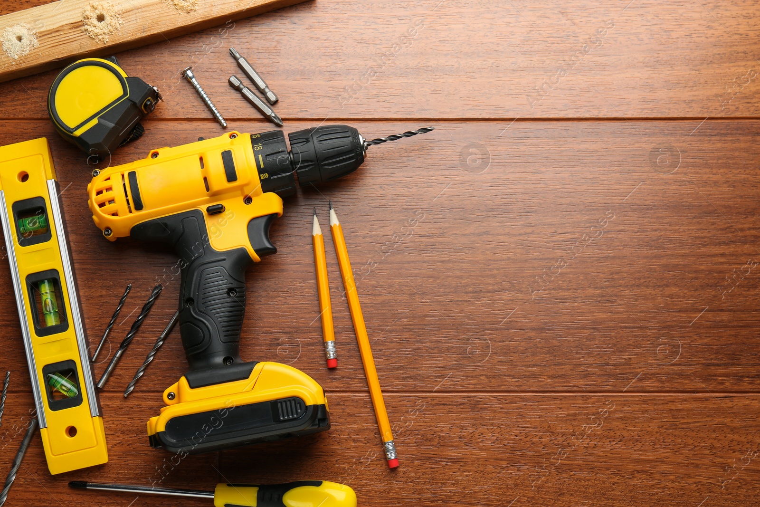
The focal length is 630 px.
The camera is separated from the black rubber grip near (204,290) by 423 mm.
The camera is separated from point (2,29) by 473 mm.
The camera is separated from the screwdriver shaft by 445 mm.
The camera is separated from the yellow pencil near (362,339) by 457 mm.
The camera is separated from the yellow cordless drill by 428 mm.
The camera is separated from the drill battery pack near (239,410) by 405 mm.
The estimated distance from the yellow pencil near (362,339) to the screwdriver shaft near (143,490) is 185 mm.
